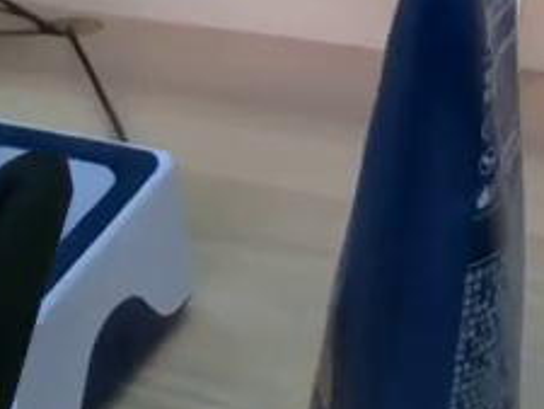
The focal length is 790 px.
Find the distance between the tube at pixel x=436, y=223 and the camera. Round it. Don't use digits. five inches
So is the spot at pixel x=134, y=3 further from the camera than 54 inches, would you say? no
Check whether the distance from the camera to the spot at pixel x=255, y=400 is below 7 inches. no
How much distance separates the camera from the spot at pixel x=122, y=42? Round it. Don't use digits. twenty-three inches
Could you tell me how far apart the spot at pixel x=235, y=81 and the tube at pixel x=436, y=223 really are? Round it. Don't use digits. sixteen inches
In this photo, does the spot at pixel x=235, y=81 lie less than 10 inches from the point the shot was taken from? no
